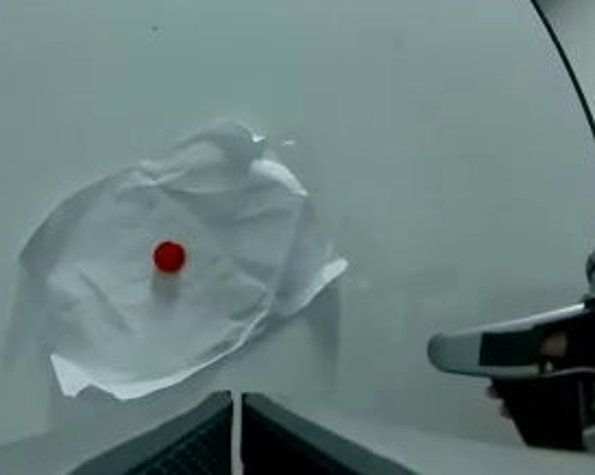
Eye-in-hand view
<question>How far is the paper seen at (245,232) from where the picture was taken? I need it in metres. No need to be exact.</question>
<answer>0.32 metres.</answer>
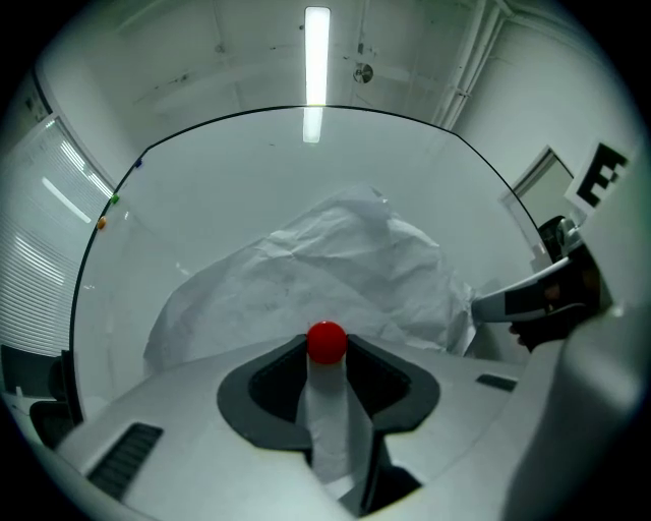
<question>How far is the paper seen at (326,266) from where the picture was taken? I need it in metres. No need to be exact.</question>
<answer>0.13 metres.</answer>
